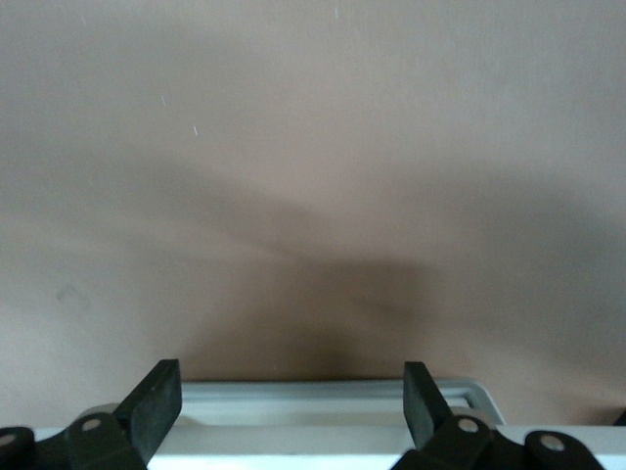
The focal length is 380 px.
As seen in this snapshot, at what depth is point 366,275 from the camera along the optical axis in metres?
0.28

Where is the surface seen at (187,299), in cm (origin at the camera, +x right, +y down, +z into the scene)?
(-10.0, 4.7, 29.5)

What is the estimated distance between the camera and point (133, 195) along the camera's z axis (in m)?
0.26

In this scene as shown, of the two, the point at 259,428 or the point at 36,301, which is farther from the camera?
the point at 36,301

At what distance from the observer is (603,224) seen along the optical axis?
259mm

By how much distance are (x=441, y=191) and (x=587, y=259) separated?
12.2cm

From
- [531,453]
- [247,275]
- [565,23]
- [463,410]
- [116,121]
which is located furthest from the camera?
[247,275]

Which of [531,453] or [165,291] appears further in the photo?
[165,291]

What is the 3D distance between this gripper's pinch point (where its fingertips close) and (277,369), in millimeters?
168

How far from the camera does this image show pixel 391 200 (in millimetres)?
256

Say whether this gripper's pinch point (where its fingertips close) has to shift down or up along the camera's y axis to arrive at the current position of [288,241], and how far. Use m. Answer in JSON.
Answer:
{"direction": "up", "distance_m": 0.061}

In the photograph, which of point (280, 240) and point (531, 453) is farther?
point (280, 240)

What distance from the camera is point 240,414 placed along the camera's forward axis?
0.31 m

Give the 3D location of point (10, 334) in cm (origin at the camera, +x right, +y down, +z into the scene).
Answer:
(-25.6, 8.0, 31.5)

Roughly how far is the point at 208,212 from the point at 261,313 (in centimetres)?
9.0

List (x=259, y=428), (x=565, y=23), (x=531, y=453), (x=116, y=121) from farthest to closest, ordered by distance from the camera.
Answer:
(x=116, y=121)
(x=565, y=23)
(x=259, y=428)
(x=531, y=453)

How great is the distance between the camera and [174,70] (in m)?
0.23

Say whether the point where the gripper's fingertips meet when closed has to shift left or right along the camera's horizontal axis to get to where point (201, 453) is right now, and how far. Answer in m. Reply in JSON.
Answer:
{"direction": "left", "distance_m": 0.037}

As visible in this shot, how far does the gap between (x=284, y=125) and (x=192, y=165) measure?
0.220ft

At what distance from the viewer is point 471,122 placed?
0.764ft

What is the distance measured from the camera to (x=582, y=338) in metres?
0.30

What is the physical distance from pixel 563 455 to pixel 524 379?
0.27 m

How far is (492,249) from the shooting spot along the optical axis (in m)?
0.27

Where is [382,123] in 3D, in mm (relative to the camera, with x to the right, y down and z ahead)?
(41, -71, 235)

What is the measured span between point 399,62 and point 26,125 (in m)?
0.24

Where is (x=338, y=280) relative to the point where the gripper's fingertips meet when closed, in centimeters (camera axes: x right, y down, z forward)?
(2.7, -3.1, 12.0)

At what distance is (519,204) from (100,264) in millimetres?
305
